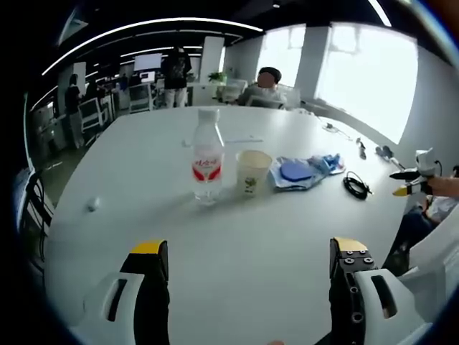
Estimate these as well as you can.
The paper cup at pixel 253,172 is approximately 0.06 m in width.
In real life, the paper cup at pixel 253,172 is about 0.09 m long.
Comparing the blue-and-pink packet at pixel 328,161 and the blue disc at pixel 295,172, the more distant object is the blue-and-pink packet.
The distance of the blue disc at pixel 295,172 from the white table at pixel 237,244 is about 0.26 m.
